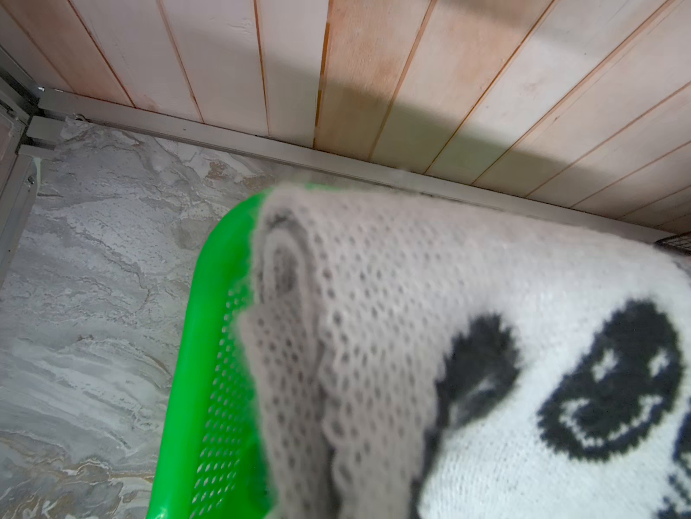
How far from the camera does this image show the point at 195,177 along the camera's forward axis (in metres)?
0.28

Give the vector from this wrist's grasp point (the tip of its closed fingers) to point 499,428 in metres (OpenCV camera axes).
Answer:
(0.053, 0.005, 0.008)

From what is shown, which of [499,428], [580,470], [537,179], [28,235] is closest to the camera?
[499,428]

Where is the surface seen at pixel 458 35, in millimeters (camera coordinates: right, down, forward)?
(79, -148, 206)

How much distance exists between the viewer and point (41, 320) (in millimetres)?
236

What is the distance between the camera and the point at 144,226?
0.27m

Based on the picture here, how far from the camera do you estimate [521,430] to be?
108mm

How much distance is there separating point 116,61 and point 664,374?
423 millimetres

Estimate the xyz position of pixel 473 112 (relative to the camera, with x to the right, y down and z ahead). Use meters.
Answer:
(0.116, -0.125, 0.263)

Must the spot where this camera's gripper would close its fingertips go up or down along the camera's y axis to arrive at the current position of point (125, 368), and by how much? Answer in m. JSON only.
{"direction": "down", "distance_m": 0.031}

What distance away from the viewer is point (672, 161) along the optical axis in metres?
0.29

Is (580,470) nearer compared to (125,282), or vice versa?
(580,470)

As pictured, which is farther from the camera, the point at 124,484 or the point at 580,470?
the point at 124,484

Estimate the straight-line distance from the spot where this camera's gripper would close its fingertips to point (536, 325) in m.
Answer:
0.07

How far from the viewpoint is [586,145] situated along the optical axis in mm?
283

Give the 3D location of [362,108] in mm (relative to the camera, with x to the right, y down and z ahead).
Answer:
(16, -132, 275)

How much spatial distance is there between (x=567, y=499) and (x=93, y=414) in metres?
0.31

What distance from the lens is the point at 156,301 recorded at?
25.3 centimetres

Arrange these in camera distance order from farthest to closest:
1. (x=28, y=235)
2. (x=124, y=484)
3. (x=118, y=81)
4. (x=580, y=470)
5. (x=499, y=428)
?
(x=118, y=81)
(x=28, y=235)
(x=124, y=484)
(x=580, y=470)
(x=499, y=428)

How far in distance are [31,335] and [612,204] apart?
0.61 metres

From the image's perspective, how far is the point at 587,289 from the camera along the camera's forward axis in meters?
0.11

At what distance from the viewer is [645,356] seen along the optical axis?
12.2cm

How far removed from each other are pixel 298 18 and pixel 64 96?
10.20 inches

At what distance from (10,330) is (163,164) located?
6.66 inches

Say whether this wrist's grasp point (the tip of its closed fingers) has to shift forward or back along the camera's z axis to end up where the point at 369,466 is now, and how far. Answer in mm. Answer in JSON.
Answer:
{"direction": "back", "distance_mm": 32}

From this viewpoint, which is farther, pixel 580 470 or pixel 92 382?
pixel 92 382

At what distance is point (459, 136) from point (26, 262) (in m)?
0.40
